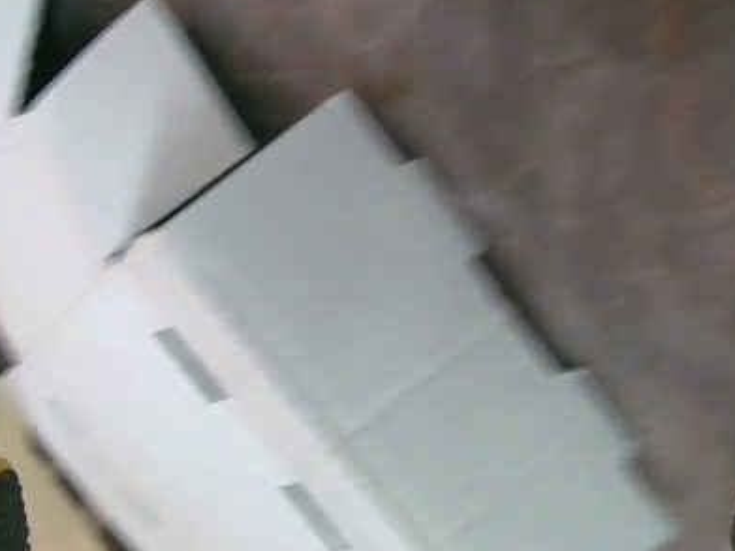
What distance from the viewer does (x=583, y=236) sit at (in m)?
0.110

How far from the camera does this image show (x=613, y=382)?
125 mm

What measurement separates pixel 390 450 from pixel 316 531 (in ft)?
0.187

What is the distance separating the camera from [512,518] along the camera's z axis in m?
0.136

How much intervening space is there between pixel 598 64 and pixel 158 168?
0.302 ft

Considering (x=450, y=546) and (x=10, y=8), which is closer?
(x=450, y=546)

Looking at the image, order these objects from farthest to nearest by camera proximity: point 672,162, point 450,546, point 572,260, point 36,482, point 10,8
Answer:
1. point 36,482
2. point 10,8
3. point 450,546
4. point 572,260
5. point 672,162

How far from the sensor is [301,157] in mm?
121

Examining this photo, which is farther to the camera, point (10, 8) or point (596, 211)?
point (10, 8)

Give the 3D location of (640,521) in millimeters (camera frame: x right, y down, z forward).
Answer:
(50, 45, 139)

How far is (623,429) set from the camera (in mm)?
131

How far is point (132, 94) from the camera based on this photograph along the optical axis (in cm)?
14.6

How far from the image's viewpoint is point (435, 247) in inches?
4.98

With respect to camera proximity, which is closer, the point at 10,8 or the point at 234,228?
the point at 234,228

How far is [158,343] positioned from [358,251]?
69 millimetres

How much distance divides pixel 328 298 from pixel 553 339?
4.0 centimetres

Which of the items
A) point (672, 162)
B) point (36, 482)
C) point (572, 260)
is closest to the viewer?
point (672, 162)

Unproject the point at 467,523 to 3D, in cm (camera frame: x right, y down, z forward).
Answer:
(1.8, 4.4, 13.5)

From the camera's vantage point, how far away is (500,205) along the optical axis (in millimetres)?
117

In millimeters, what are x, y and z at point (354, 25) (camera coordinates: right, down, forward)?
(-2, -40, 113)

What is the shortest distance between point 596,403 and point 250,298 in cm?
6.3

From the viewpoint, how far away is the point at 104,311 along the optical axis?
188mm

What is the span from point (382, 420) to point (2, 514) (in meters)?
0.061
